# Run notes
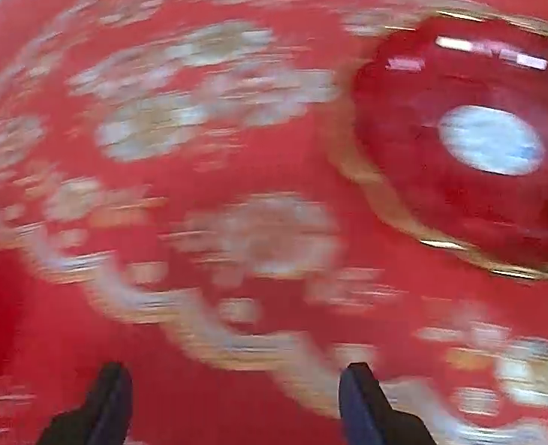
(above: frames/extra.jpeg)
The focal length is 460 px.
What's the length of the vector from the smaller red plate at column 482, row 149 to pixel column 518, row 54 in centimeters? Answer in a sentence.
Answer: Measured point to point, the smaller red plate at column 482, row 149 and pixel column 518, row 54 are 6.6 centimeters apart.
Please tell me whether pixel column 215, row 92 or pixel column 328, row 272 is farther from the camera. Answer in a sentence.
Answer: Of the pair pixel column 215, row 92 and pixel column 328, row 272, the one farther out is pixel column 215, row 92.
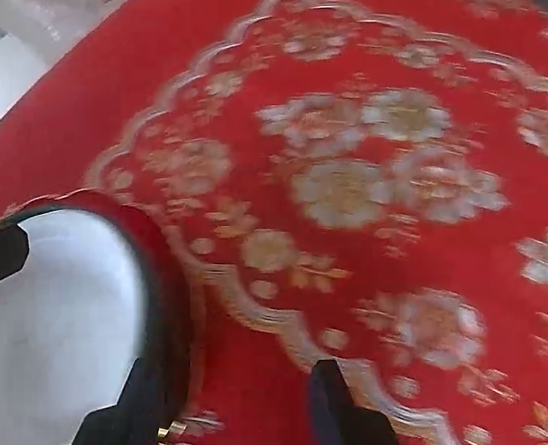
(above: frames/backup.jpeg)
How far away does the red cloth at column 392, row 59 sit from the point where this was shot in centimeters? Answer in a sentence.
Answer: The range from the camera to the red cloth at column 392, row 59 is 33.9 centimeters.
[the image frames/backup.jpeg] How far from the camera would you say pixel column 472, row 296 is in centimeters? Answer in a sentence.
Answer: The estimated depth of pixel column 472, row 296 from the camera is 24.1 centimeters.
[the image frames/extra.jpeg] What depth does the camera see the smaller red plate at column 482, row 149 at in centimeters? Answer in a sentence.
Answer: The distance from the camera to the smaller red plate at column 482, row 149 comes out to 20.7 centimeters.
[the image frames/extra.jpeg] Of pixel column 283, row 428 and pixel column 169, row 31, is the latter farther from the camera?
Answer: Yes
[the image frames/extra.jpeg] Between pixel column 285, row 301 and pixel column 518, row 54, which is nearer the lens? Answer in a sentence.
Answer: Out of pixel column 518, row 54 and pixel column 285, row 301, closest to the camera is pixel column 285, row 301.
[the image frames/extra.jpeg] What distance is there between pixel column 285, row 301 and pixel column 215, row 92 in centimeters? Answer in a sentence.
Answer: Between pixel column 285, row 301 and pixel column 215, row 92, the distance is 13.6 centimeters.
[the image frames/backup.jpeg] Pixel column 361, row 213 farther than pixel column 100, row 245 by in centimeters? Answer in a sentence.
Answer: From the camera, pixel column 361, row 213 is more distant than pixel column 100, row 245 by 5.4 centimeters.
